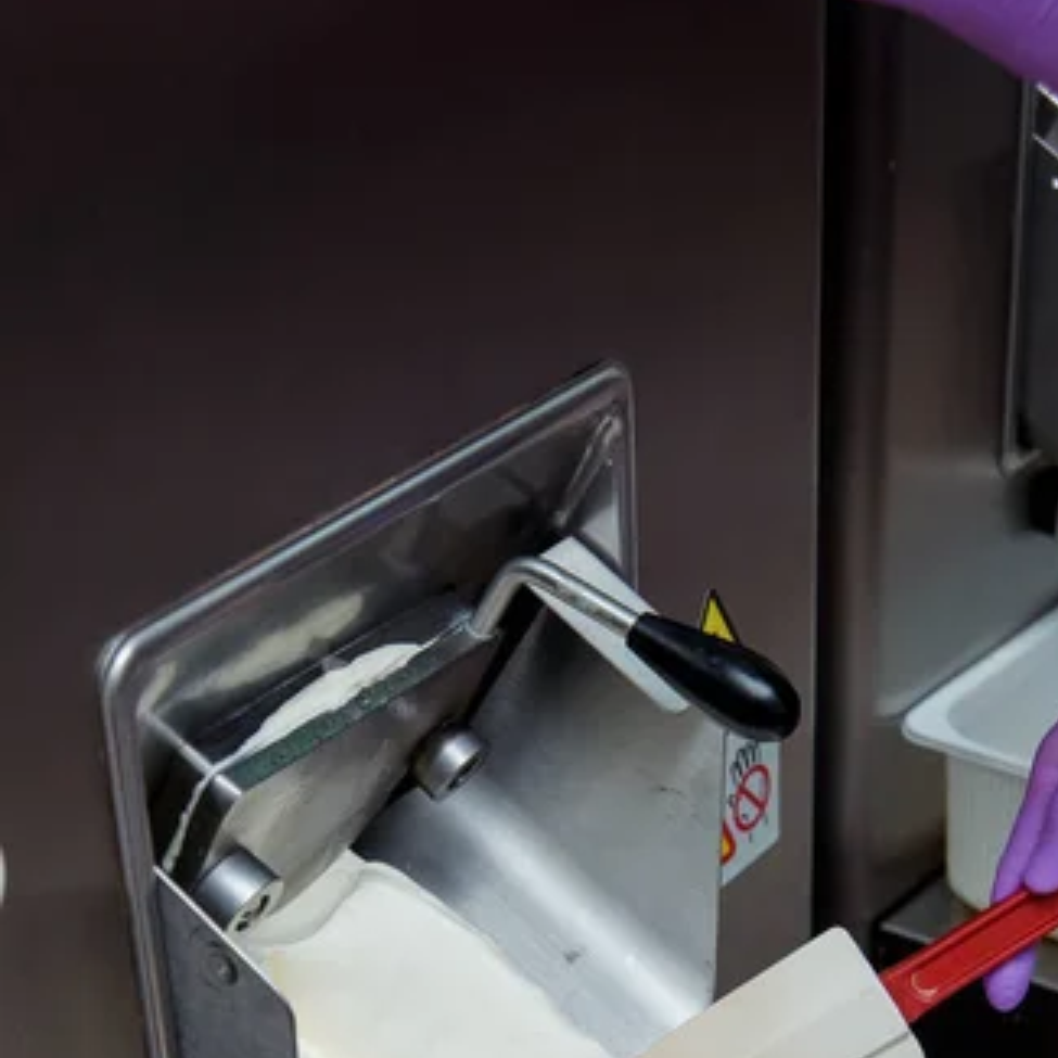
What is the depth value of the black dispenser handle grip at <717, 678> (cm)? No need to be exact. approx. 118 centimetres
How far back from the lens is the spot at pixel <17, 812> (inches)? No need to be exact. approx. 43 inches
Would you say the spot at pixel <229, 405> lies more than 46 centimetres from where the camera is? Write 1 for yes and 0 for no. 1
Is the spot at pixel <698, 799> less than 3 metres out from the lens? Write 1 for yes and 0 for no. 1
